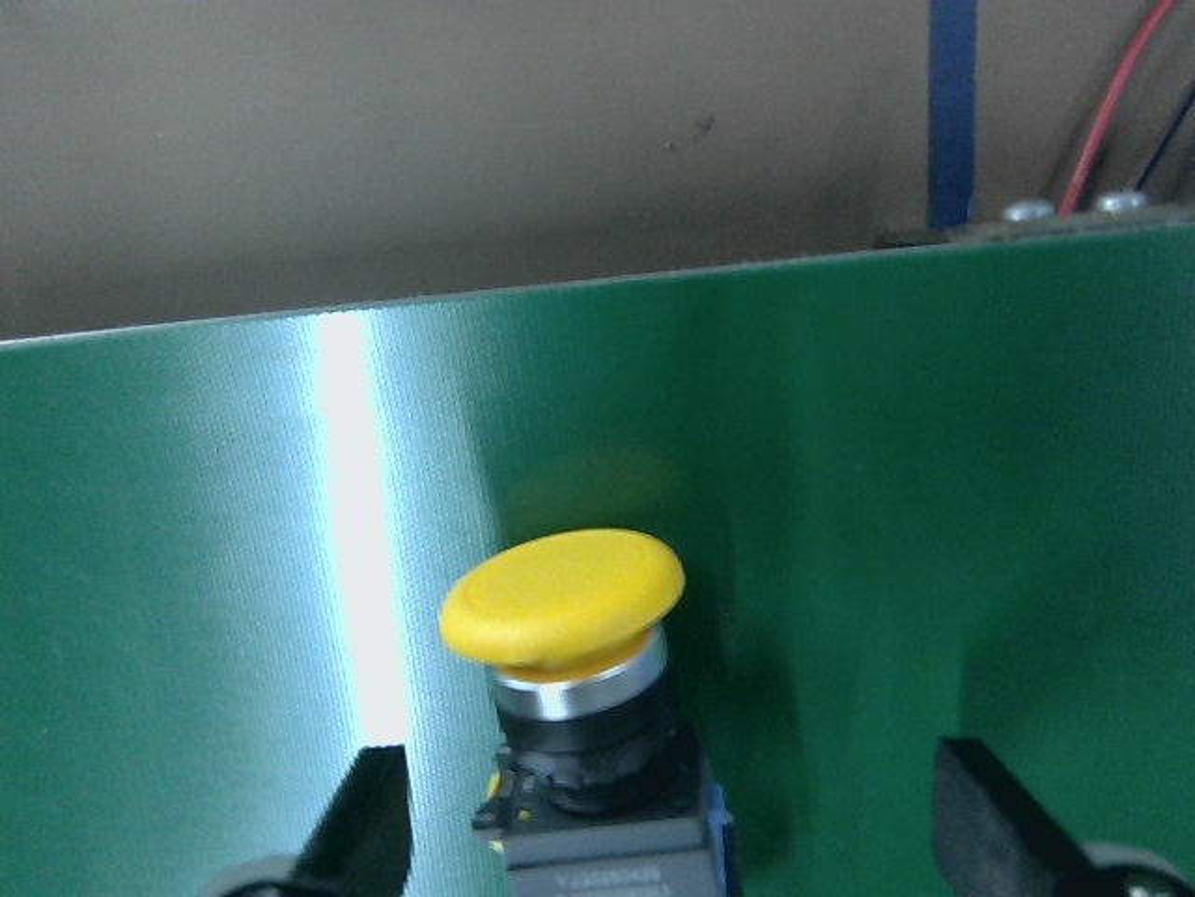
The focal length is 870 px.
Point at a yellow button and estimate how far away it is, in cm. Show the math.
Position in the image: (562, 602)
Edge pixels: (446, 642), (683, 568)
Size in the image = sqrt((683 - 446)^2 + (642 - 568)^2) = 248 px
Physical size: about 3.9 cm
Distance = focal length * physical size / size in the image = 870 * 3.9 / 248 = 13.7 cm
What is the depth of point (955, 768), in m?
0.14
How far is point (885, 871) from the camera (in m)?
0.16
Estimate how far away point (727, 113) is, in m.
0.20
